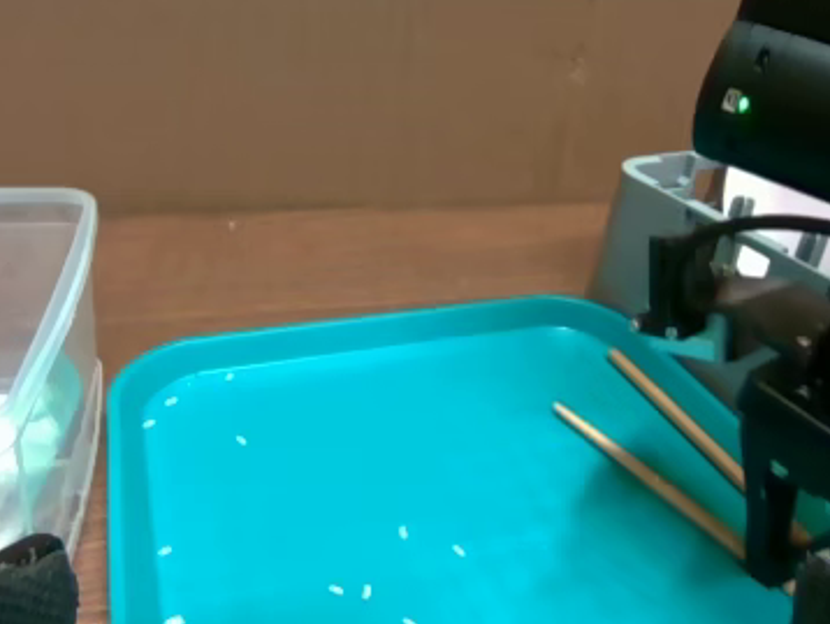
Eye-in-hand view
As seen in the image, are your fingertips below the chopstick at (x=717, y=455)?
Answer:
Yes.
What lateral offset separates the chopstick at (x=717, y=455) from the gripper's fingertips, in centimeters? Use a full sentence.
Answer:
Relative to the jaws, the side-to-side position of the chopstick at (x=717, y=455) is 14.1 centimeters to the right.
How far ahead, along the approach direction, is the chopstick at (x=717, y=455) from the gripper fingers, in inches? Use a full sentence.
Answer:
Ignoring sideways offset, the chopstick at (x=717, y=455) is ahead of the fingertips along the tool axis by 9.4 inches.
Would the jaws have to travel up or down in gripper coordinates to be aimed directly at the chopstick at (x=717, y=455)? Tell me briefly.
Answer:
Move the gripper down.
